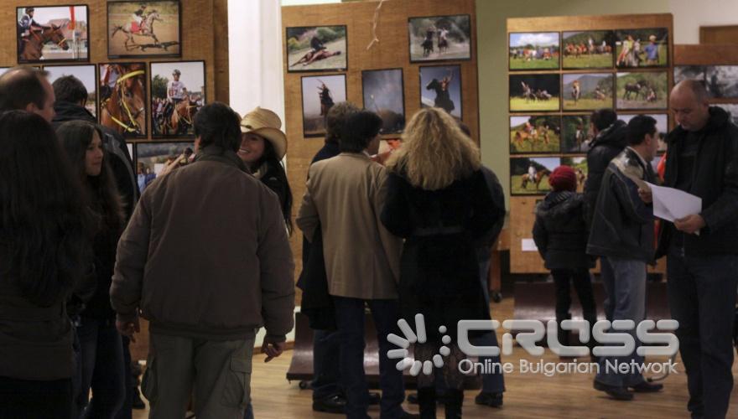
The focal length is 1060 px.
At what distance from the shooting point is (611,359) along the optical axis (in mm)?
7238

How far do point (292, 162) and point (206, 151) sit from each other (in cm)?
549

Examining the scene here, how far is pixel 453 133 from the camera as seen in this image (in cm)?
555

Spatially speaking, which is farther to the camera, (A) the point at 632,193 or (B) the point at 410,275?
(A) the point at 632,193

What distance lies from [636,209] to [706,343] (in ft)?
4.84

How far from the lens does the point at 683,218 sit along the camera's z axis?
5531mm

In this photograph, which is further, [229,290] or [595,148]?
[595,148]

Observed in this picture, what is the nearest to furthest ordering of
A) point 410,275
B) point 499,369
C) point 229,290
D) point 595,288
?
1. point 229,290
2. point 410,275
3. point 499,369
4. point 595,288

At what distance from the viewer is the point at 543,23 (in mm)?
11766

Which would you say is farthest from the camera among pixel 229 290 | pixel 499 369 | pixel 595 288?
pixel 595 288

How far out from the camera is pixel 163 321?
4.22m

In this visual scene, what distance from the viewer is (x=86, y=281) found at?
4.13 m

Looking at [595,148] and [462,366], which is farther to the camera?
[595,148]

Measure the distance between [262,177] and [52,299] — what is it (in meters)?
2.81

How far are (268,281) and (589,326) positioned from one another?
462 cm

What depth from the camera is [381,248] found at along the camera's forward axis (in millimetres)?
5918

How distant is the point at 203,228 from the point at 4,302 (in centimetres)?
106

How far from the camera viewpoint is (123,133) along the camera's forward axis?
771cm

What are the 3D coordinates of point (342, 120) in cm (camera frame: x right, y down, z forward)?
(-15, -51, 608)

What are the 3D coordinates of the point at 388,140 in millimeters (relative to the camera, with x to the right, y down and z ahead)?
(178, -624, 9586)

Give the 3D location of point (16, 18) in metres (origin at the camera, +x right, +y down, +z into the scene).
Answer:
(-2.57, -1.40, 7.76)

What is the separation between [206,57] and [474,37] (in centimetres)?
284

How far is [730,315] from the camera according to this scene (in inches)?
220
